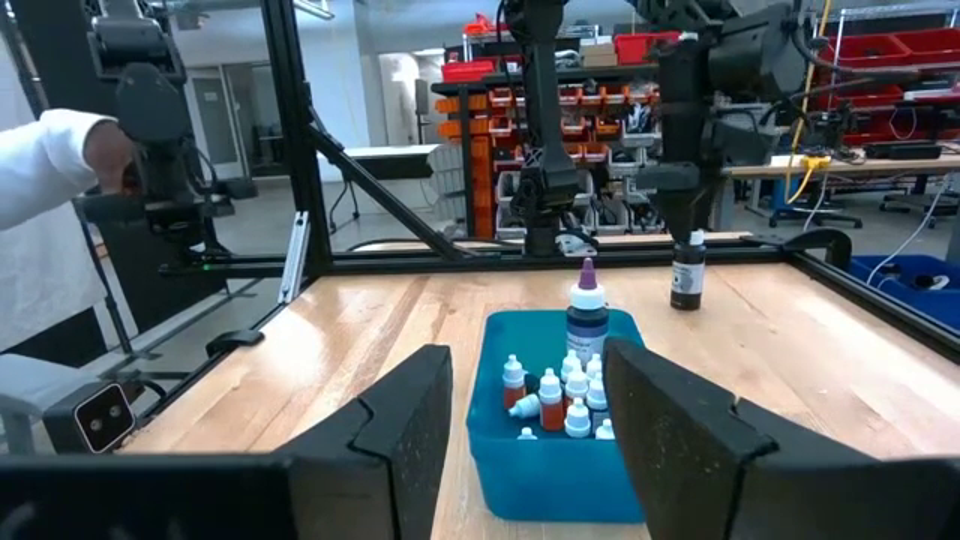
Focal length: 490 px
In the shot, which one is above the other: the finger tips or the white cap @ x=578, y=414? The finger tips appear above the white cap @ x=578, y=414 in the shot.
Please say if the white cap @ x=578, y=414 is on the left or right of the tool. In this image, the white cap @ x=578, y=414 sits on the gripper's right.
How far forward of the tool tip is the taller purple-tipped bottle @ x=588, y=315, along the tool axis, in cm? Ignoring sideways offset, the taller purple-tipped bottle @ x=588, y=315 is ahead of the fingertips along the gripper's axis by 26.0 centimeters.
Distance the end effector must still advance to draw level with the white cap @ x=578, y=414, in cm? The fingertips would draw level with the white cap @ x=578, y=414 after a forward move of 20.1 centimeters.
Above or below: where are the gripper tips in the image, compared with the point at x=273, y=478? The gripper tips appear above the point at x=273, y=478 in the image.
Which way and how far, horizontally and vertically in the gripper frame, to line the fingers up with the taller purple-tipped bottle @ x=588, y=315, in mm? The sideways and vertical offset from the gripper's axis to the taller purple-tipped bottle @ x=588, y=315 is 72 millimeters right and 115 millimeters down.
